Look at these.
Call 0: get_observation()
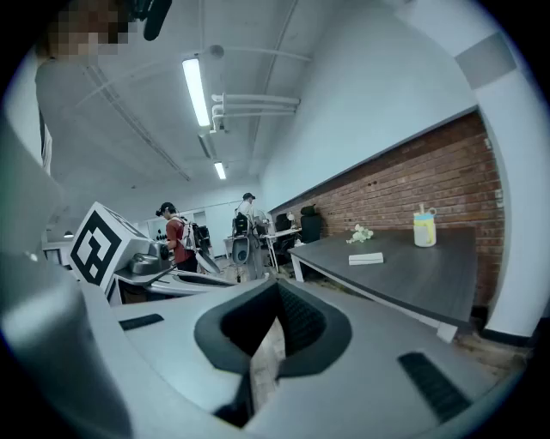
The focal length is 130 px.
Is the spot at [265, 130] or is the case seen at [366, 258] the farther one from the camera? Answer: spot at [265, 130]
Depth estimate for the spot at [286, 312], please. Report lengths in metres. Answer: 0.09
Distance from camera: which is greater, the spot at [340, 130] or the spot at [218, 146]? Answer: spot at [218, 146]
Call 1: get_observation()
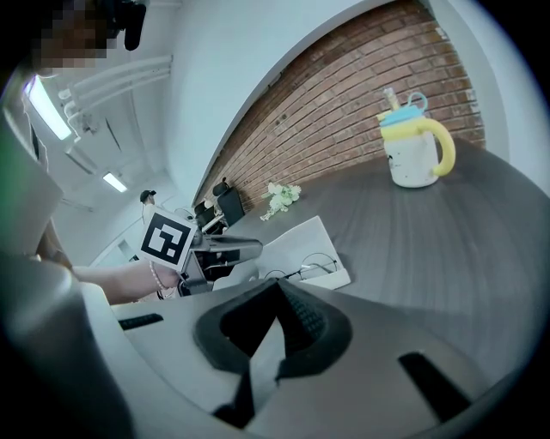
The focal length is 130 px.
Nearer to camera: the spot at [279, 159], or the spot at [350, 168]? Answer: spot at [350, 168]
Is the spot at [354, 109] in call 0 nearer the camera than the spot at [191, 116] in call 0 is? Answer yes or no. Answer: yes
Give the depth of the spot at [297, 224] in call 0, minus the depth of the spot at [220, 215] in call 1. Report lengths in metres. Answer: 0.84
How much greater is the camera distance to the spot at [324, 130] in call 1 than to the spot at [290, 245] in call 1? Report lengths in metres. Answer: 0.43
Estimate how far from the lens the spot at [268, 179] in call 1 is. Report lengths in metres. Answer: 1.18
